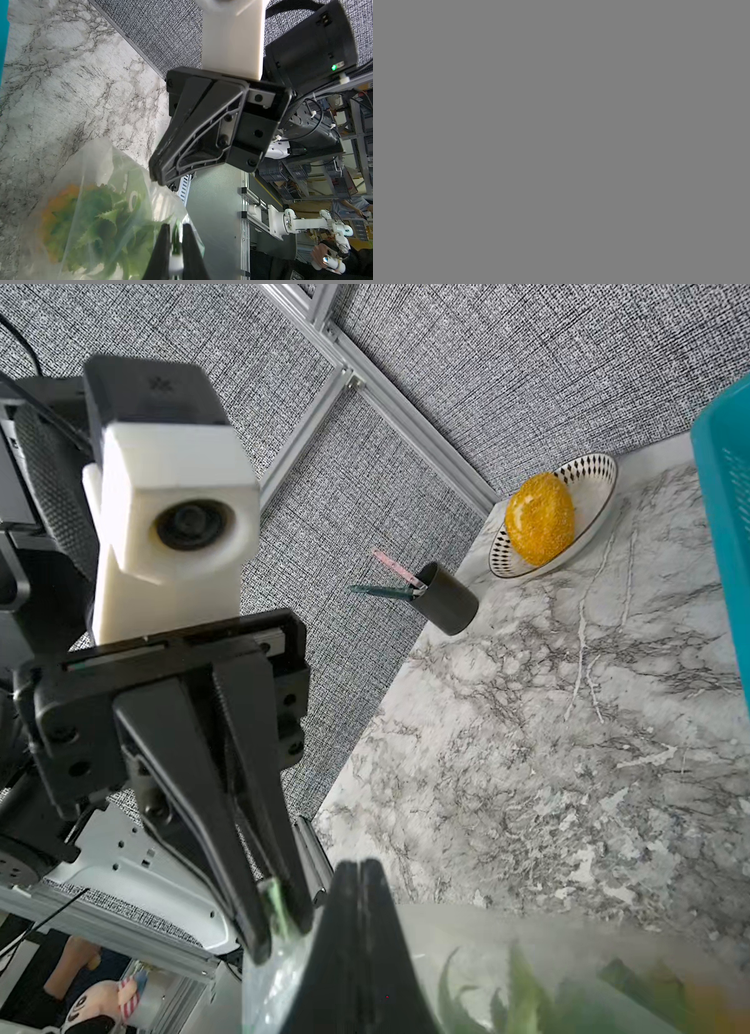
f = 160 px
Input: From the tips of the fingers, how far is it to the green zip strip at (176, 234)? Roughly is fine. Answer in a sentence.
Output: Measured from the fingertips, the green zip strip at (176, 234) is 7 millimeters away.
